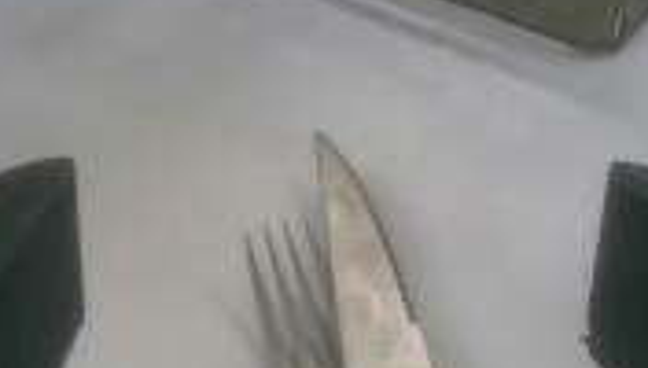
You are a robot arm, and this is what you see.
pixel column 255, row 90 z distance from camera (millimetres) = 290
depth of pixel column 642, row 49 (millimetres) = 282
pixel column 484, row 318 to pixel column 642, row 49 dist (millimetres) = 125
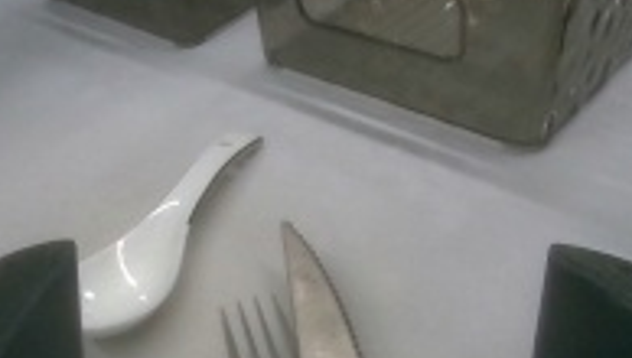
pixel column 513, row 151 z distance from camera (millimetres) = 292
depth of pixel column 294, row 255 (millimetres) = 236
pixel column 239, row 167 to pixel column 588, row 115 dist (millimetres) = 145
